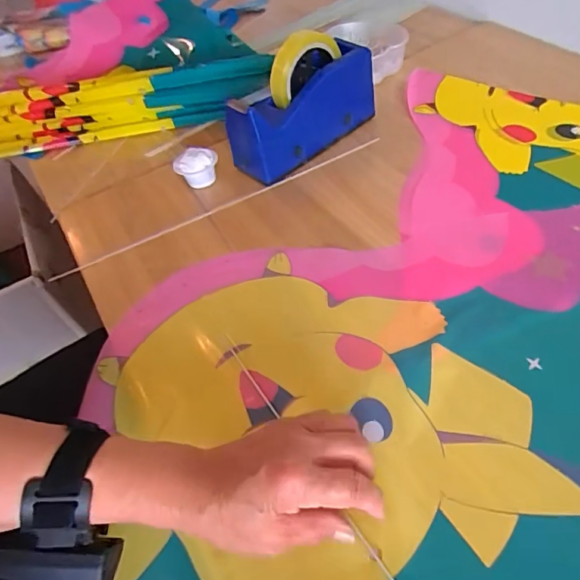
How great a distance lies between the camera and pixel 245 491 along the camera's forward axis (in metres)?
0.27

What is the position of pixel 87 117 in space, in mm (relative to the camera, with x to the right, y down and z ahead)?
(-301, -263, 703)

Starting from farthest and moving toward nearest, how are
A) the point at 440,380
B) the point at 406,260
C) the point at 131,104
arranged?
the point at 131,104, the point at 406,260, the point at 440,380

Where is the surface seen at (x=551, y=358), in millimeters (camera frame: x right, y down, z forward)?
(223, 58, 356)

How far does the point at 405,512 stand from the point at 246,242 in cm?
31.4

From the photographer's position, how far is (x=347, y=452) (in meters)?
0.29

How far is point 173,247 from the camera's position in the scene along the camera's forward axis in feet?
1.70

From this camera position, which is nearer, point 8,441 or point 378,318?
point 8,441

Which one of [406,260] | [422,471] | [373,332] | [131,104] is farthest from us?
[131,104]

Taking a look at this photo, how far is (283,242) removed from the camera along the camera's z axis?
0.49m

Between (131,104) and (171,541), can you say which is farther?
(131,104)

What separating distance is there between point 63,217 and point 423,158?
1.553 feet

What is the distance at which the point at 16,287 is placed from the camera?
2.222 feet

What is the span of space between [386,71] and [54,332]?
637mm

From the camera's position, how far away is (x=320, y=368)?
386 mm

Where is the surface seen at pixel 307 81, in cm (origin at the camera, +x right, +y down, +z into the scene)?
(2.3, -25.0, 52.5)

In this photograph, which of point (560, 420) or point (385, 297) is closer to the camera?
point (560, 420)

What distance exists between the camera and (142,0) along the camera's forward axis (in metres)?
0.91

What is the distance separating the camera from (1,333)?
673 millimetres

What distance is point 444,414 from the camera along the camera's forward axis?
344 mm

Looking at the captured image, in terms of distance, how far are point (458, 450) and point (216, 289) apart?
0.891ft

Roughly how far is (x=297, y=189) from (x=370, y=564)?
40.2 centimetres

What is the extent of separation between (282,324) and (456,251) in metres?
0.19
